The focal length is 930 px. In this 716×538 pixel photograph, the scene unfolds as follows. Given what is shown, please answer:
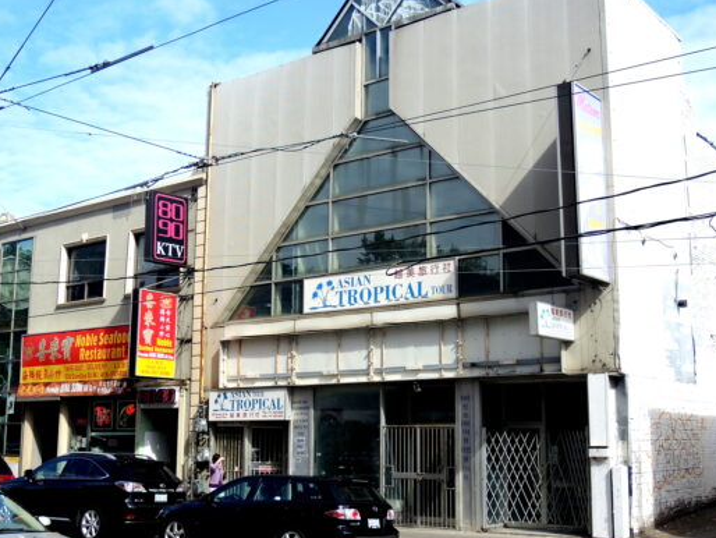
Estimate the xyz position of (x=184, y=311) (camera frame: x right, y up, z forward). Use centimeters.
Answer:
(-487, -119, 2617)

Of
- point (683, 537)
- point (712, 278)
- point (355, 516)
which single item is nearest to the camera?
point (355, 516)

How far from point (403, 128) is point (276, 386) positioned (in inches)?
286

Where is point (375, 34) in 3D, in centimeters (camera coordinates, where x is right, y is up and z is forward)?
(44, 586, 2323)

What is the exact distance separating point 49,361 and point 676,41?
815 inches

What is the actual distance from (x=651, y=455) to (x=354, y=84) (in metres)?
11.3

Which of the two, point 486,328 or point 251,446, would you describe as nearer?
point 486,328

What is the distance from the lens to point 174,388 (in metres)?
25.7

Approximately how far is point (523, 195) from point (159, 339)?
1129 cm

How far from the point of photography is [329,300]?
22.9 m

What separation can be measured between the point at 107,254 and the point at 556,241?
15.3 metres

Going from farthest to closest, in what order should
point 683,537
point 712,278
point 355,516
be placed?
point 712,278, point 683,537, point 355,516

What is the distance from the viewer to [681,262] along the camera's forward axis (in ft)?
70.9

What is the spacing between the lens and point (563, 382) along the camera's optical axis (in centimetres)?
1932

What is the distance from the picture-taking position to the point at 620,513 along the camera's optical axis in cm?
1739

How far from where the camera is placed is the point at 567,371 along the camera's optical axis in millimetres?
18561

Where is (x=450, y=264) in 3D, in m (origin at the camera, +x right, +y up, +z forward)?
(2.07, 0.11, 20.70)

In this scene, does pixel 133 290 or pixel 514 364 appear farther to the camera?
pixel 133 290

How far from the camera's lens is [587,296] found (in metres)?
18.5

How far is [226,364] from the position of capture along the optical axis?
2509 centimetres

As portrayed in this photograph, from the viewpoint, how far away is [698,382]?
2163 centimetres

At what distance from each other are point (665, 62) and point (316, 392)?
1158 centimetres

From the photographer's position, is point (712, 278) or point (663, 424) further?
point (712, 278)
